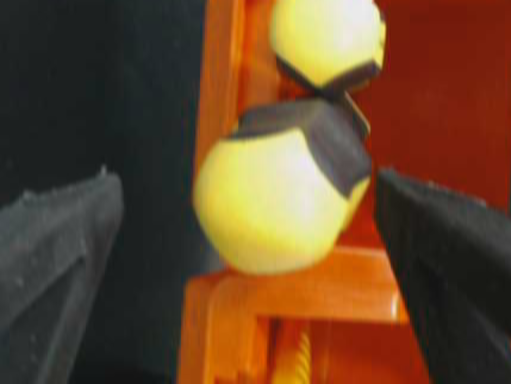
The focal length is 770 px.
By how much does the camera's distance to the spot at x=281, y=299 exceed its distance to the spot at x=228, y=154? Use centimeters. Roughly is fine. 7 cm
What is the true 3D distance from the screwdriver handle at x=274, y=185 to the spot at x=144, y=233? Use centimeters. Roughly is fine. 31 cm
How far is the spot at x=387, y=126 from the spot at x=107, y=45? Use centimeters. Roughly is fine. 14 cm
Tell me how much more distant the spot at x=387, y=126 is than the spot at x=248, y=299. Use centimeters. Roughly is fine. 14 cm
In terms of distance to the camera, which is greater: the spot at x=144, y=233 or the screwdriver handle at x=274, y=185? the spot at x=144, y=233
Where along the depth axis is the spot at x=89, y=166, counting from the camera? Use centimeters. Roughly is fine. 38 cm
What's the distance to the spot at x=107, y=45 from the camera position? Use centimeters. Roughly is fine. 38 cm
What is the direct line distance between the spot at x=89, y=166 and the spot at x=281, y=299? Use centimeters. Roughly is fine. 20 cm
